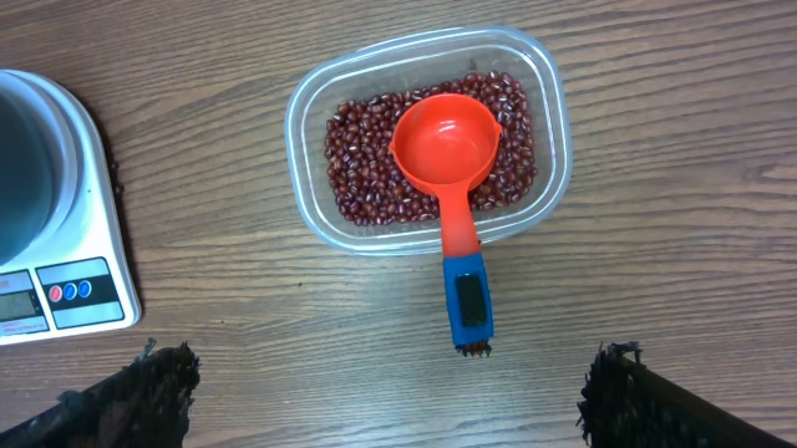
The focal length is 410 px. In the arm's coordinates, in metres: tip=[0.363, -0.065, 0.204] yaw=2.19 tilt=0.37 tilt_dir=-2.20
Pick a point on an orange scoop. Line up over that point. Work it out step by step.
Orange scoop: at (448, 143)
Where the gripper would land: (431, 247)
Offset right in the image ≈ 0.011 m
Offset up in the image ≈ 0.073 m
Image right, in the arm's axes = (cos(yaw), sin(yaw)) = (cos(2.19), sin(2.19)) = (-0.580, 0.814)
Image up, in the arm's axes = (-sin(yaw), cos(yaw)) = (-0.814, -0.580)
Move = offset right × image right + offset up × image up = 0.011 × (-0.580, 0.814) + 0.073 × (-0.814, -0.580) = (-0.066, -0.033) m
New position = tip + move = (0.363, -0.065) + (-0.066, -0.033) = (0.297, -0.098) m
Length of the move = √((-0.066)² + (-0.033)²) = 0.074 m
Lined up to begin with (within 0.02 m)? 0.074 ≥ 0.02, so no
